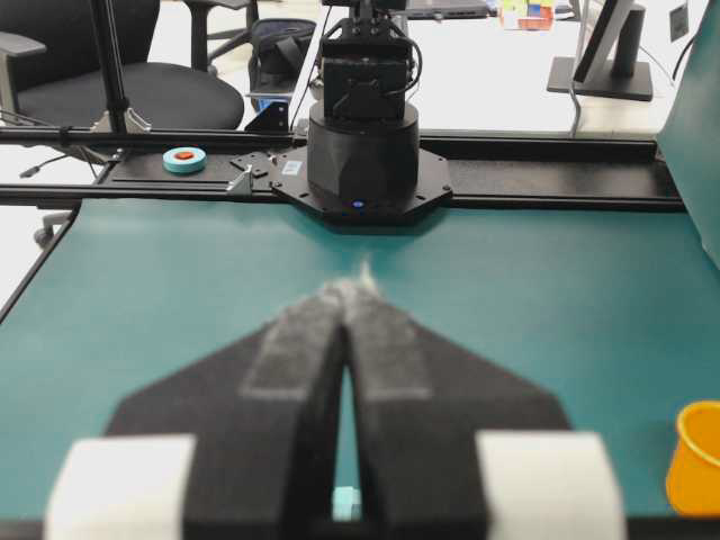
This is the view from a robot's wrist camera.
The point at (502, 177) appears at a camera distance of 0.833 m.
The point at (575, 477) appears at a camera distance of 0.081 m.
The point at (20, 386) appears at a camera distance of 0.520 m.
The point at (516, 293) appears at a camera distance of 0.645 m.
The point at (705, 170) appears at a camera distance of 0.677 m.
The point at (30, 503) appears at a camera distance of 0.078 m.
